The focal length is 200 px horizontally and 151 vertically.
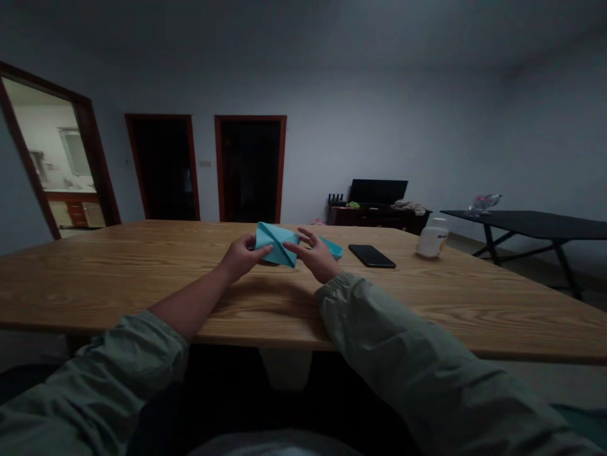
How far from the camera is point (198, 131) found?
85.43 inches

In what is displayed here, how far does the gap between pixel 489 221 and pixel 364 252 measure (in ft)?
5.572

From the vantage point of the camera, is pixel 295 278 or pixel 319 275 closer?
pixel 319 275

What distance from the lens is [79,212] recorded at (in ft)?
6.712

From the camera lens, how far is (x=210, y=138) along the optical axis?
2238 mm

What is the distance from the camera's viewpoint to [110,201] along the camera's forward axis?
2026mm

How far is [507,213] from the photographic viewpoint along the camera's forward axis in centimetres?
174.4

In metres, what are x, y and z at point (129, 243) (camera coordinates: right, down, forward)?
(-0.585, 0.071, 0.576)

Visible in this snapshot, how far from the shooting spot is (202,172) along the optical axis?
236.6 cm

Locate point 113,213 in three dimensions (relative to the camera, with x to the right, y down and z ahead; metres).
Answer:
(-2.392, -0.232, 2.110)

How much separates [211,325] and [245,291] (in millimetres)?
102

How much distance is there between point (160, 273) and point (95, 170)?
8.530 feet

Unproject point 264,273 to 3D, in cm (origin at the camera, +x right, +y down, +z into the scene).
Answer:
(-9.2, 14.0, 45.2)

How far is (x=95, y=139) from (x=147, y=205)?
1.138 metres

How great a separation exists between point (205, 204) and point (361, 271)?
2.586 meters

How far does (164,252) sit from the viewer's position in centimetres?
52.6

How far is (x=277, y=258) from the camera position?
40.3cm

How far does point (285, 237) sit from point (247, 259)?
0.354ft

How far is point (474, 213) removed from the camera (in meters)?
1.895
